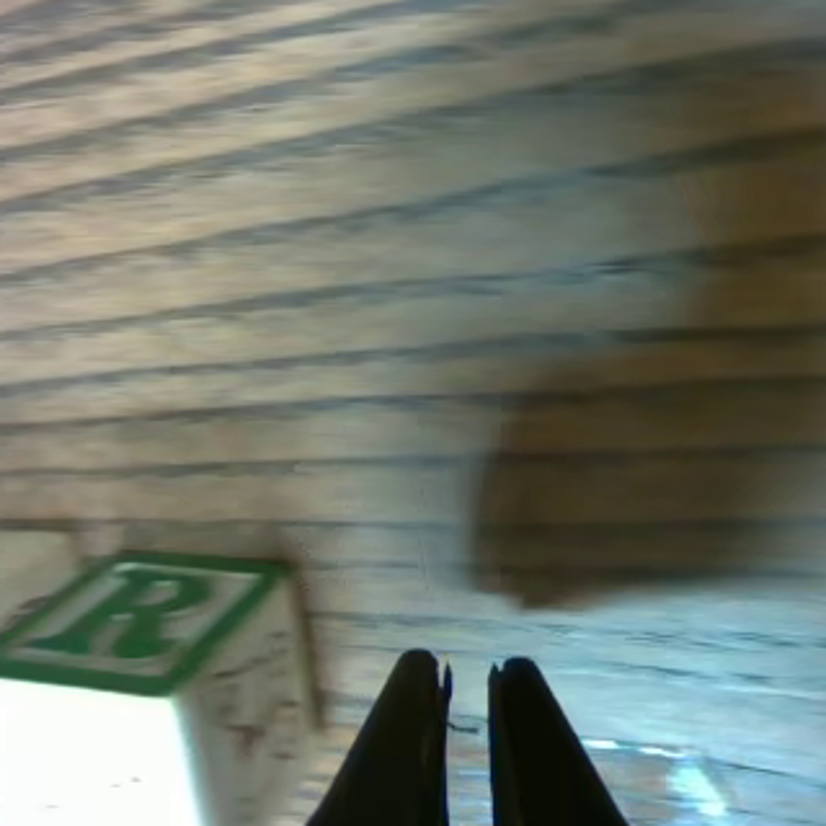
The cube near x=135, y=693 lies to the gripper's left.
